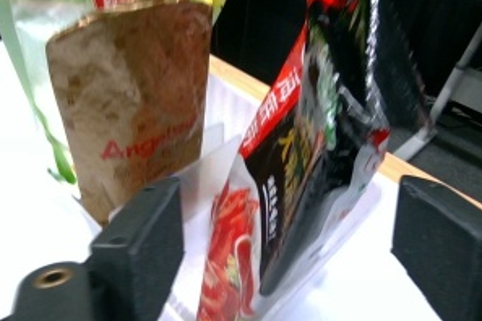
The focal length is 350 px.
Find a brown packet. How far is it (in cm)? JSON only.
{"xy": [129, 57], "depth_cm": 16.7}
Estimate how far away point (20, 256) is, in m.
0.250
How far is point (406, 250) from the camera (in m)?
0.095
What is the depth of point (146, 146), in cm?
20.3
